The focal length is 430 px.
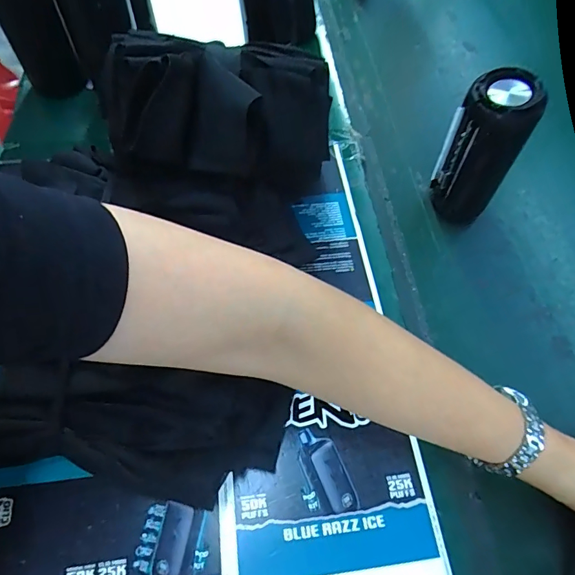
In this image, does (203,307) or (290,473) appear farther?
(290,473)

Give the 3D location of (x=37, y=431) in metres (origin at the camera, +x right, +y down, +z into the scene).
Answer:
(-0.170, 0.098, 0.290)

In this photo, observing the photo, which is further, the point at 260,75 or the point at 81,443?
the point at 260,75

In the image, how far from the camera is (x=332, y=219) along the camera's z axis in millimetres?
441

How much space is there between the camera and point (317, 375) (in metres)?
0.259

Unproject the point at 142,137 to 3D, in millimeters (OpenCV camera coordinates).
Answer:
(-110, -113, 324)

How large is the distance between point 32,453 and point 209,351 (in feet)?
0.544

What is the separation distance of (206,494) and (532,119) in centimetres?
39.0

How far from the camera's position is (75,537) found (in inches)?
11.65

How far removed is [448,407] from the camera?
0.862 feet

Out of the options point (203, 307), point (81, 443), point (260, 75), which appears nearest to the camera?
point (203, 307)

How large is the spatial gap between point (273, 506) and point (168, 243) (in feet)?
0.703

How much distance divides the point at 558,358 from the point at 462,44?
0.450 m

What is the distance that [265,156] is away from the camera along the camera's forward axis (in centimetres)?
34.6

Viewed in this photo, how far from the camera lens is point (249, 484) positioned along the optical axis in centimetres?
31.8

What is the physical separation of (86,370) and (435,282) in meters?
0.317

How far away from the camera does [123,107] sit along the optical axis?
1.053 ft

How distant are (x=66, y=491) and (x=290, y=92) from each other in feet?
1.102

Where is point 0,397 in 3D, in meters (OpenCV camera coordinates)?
(-0.196, 0.075, 0.291)

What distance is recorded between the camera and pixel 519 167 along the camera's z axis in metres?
0.493

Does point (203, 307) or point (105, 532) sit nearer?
point (203, 307)

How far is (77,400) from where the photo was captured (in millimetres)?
296

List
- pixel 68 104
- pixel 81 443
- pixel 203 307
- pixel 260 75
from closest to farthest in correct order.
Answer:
pixel 203 307, pixel 81 443, pixel 260 75, pixel 68 104
